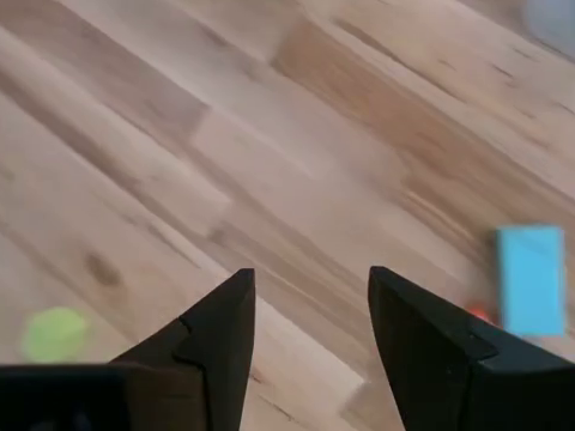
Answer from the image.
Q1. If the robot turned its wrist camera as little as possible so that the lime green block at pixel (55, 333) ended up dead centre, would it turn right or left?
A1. Left.

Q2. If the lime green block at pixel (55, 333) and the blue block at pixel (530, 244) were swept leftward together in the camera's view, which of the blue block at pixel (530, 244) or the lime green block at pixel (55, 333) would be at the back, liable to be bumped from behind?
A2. The blue block.

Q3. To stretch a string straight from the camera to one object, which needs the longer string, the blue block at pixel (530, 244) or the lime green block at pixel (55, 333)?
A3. The lime green block.

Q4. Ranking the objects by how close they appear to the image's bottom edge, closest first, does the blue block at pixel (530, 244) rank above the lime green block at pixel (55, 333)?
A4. No.

